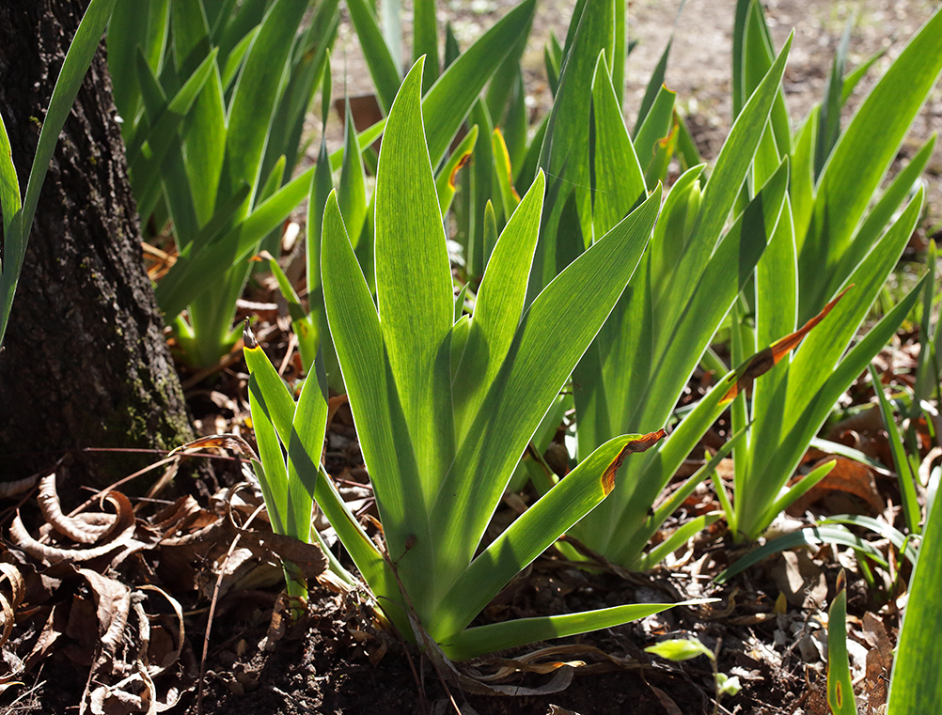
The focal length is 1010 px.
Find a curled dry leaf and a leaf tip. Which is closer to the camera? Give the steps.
Curled dry leaf: pixel (75, 554), depth ≈ 65.2 cm
Leaf tip: pixel (624, 452), depth ≈ 53.7 cm
Compare the depths: 53.7 < 65.2
Closer to the camera: leaf tip
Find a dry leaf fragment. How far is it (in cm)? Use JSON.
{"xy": [843, 482], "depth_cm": 80.7}
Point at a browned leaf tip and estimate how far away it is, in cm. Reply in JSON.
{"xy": [777, 351], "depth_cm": 61.9}
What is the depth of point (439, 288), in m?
0.52
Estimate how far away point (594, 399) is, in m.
0.63
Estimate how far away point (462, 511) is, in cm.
56.3
